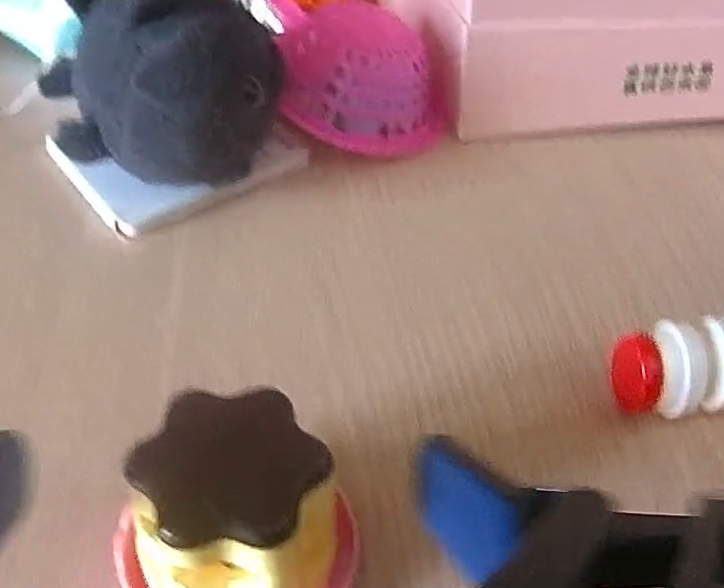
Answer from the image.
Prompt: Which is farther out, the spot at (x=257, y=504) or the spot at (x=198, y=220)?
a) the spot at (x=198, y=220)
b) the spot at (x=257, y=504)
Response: a)

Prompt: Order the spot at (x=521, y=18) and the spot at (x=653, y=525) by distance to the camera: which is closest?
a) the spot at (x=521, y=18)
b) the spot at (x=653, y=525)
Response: b)

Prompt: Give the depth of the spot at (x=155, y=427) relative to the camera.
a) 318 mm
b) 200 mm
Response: b)

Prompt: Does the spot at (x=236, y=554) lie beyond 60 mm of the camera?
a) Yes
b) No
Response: a)

